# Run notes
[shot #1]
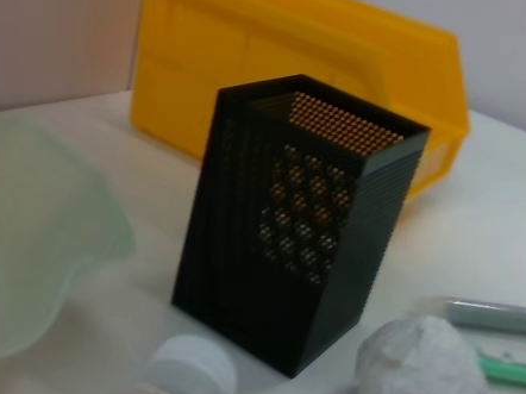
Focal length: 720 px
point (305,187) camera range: 28.9 centimetres.
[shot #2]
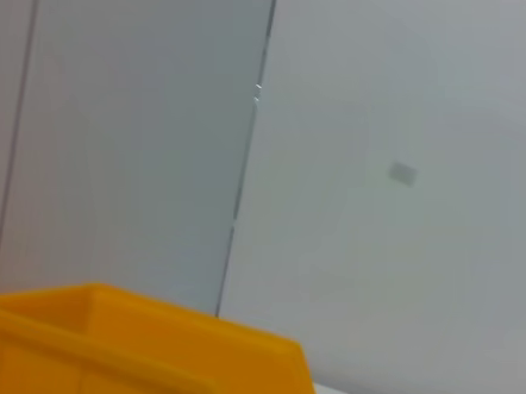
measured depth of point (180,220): 79.4 centimetres.
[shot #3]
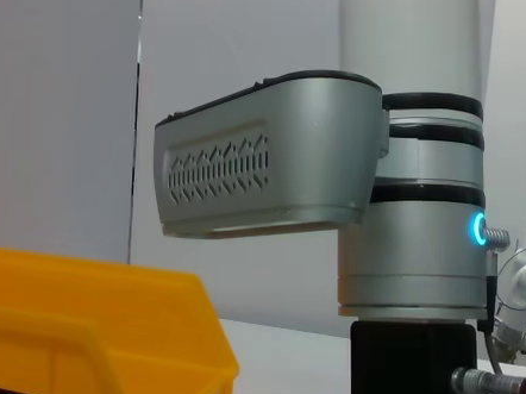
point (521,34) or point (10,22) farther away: Point (521,34).
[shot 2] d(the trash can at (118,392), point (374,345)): 48.7 centimetres.
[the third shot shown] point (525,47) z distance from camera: 236.4 centimetres.
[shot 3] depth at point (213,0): 83.3 centimetres.
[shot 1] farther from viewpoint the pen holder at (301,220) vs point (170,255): Point (170,255).
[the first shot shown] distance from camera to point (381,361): 28.9 centimetres.
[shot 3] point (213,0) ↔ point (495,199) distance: 180.6 centimetres.
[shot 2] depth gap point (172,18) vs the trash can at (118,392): 28.4 centimetres.
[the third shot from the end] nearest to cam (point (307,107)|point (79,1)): Point (307,107).
